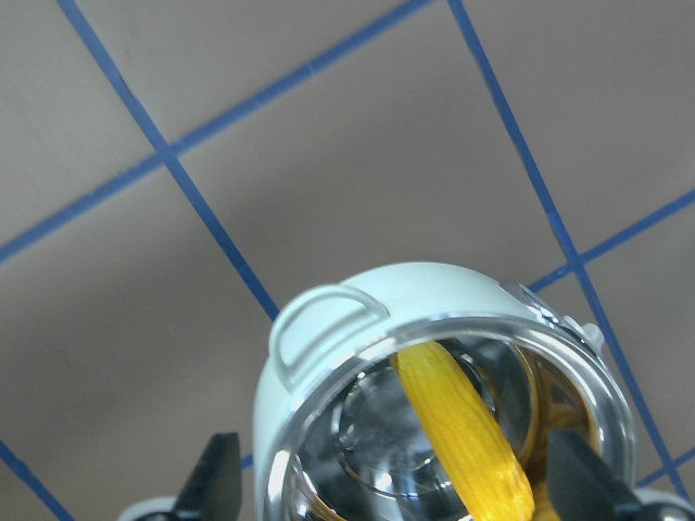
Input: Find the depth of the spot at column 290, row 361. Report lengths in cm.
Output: 27.6 cm.
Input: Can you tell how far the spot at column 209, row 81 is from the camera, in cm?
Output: 35.2 cm.
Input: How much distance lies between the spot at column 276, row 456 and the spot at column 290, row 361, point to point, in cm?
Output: 5.3 cm.
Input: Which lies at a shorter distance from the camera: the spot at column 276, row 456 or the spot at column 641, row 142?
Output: The spot at column 276, row 456.
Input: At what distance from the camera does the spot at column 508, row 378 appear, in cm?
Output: 37.0 cm.
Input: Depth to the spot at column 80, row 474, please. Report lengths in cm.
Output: 39.8 cm.
